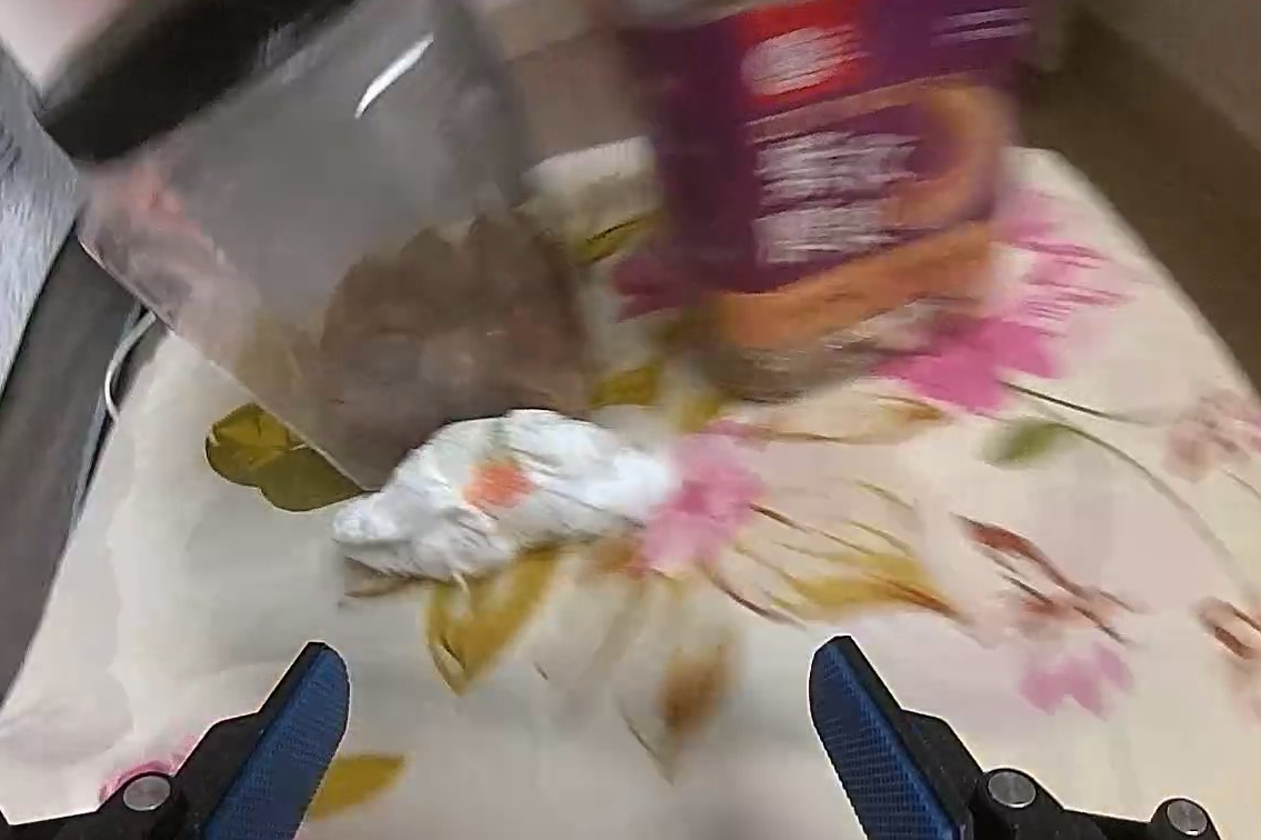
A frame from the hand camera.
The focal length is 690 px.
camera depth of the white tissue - 17 cm
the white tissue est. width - 4 cm
